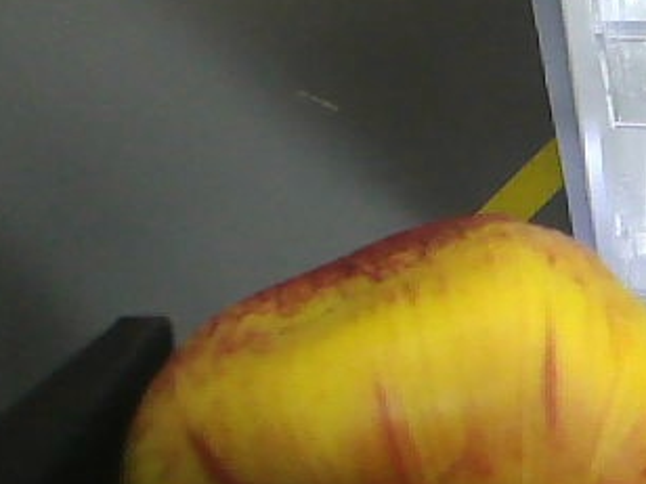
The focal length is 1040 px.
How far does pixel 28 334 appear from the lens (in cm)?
142.4

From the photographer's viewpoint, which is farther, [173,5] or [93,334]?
[173,5]

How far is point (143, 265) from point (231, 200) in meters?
0.140

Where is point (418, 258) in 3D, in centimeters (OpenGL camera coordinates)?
(0.9, -0.2, -10.1)

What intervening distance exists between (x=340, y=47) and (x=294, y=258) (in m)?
0.342

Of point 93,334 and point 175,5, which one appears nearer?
point 93,334

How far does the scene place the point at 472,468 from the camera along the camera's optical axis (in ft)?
0.291

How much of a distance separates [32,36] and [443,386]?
1742 millimetres

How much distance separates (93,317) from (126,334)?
1.316 m

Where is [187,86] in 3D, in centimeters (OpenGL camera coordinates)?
(-19.6, 22.8, -155.2)

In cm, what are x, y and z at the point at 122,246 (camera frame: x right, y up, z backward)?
(-26.3, -0.5, -144.4)

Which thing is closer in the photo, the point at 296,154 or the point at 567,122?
the point at 567,122

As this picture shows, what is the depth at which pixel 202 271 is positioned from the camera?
1.377 m

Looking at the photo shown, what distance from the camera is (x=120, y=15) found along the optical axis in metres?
1.685

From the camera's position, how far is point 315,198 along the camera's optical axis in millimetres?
1369

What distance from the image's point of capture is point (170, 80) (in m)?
1.571

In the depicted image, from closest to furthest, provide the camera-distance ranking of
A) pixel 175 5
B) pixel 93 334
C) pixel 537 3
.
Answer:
1. pixel 537 3
2. pixel 93 334
3. pixel 175 5

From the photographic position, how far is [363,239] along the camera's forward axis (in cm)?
131.1

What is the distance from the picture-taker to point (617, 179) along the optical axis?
633 mm

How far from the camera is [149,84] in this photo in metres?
1.581

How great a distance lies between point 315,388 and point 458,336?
0.52 inches

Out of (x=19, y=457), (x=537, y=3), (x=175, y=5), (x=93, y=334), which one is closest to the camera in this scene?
(x=19, y=457)
